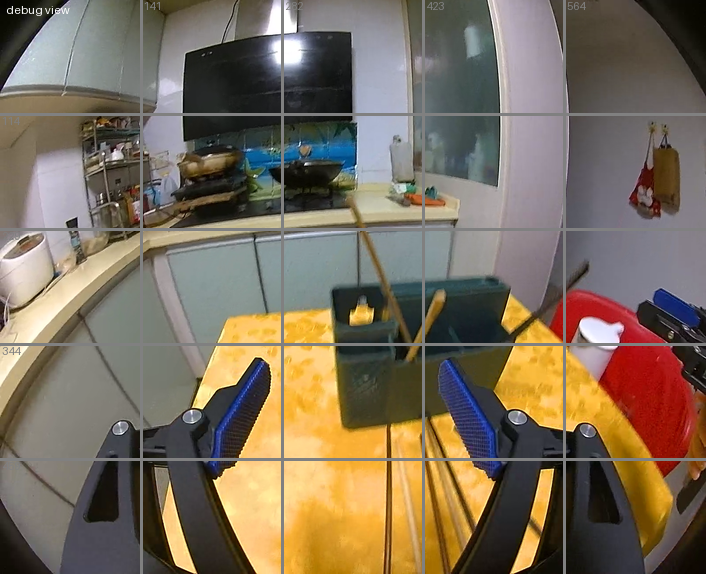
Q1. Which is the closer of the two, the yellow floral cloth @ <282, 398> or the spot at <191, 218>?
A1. the yellow floral cloth @ <282, 398>

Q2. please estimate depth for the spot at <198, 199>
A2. approximately 87.4 centimetres

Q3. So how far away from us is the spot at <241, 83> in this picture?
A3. approximately 91.2 centimetres

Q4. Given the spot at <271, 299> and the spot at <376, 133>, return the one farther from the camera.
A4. the spot at <376, 133>

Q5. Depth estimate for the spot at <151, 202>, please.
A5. approximately 102.7 centimetres

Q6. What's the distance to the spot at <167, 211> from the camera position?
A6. approximately 102.7 centimetres

